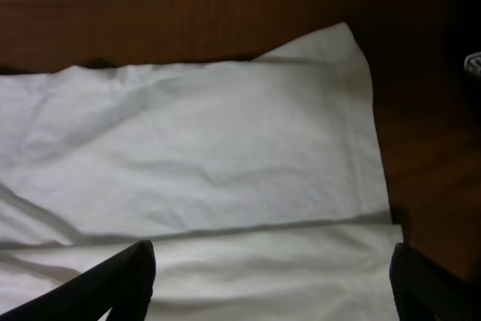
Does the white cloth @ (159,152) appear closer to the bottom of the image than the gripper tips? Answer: No.
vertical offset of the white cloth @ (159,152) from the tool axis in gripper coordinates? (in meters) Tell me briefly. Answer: Go 0.024 m down.
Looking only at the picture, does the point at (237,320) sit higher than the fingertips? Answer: No.
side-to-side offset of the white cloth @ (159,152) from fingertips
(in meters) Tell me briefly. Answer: Roughly 0.095 m left for the white cloth @ (159,152).
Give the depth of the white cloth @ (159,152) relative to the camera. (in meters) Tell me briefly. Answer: Around 0.241 m.
